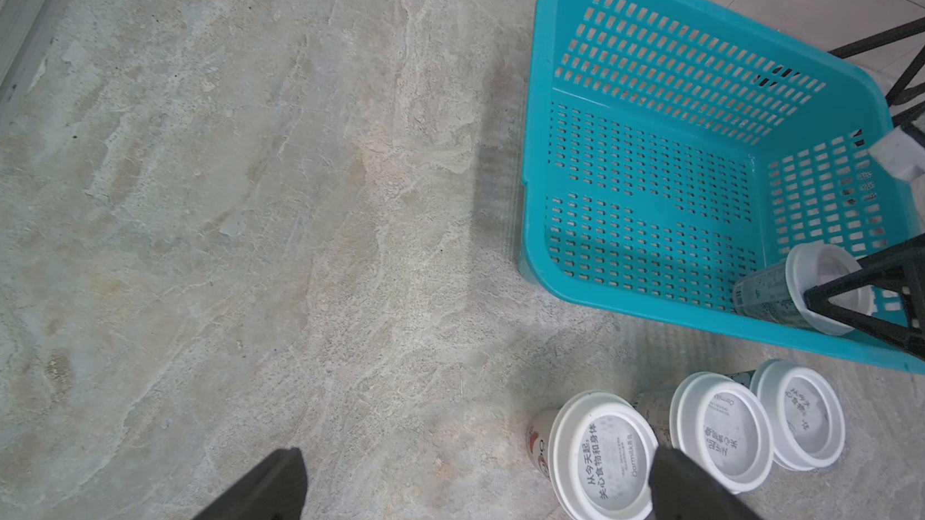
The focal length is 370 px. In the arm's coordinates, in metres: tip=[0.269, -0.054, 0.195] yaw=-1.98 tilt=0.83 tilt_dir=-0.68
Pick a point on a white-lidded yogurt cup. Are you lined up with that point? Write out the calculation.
White-lidded yogurt cup: at (592, 442)
Spot straight below the gripper: (406, 409)
Error right in the picture ~ 0.105 m
Error up in the picture ~ -0.016 m
Picture right, in the arm's axes = (cos(yaw), sin(yaw)) = (cos(-1.98), sin(-1.98)) = (-0.398, -0.917)
Picture up, in the arm's axes = (-sin(yaw), cos(yaw)) = (0.917, -0.398)
Move = error right * picture right + error up * picture up = 0.105 * (-0.398, -0.917) + (-0.016) * (0.917, -0.398) = (-0.056, -0.090) m
Target = tip + move = (0.269, -0.054) + (-0.056, -0.090) = (0.213, -0.144) m
Distance to move = sqrt((-0.056)**2 + (-0.090)**2) = 0.106 m
Lined up (within 0.02 m)? 0.106 >= 0.02, so no
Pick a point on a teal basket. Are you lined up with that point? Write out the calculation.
Teal basket: at (703, 129)
Spot straight below the gripper: (406, 409)
Error right in the picture ~ 0.299 m
Error up in the picture ~ 0.258 m
Picture right, in the arm's axes = (cos(yaw), sin(yaw)) = (cos(-1.98), sin(-1.98)) = (-0.398, -0.917)
Picture up, in the arm's axes = (-sin(yaw), cos(yaw)) = (0.917, -0.398)
Move = error right * picture right + error up * picture up = 0.299 * (-0.398, -0.917) + 0.258 * (0.917, -0.398) = (0.118, -0.377) m
Target = tip + move = (0.269, -0.054) + (0.118, -0.377) = (0.387, -0.431) m
Distance to move = sqrt(0.118**2 + (-0.377)**2) = 0.395 m
Lined up (within 0.02 m)? 0.395 >= 0.02, so no
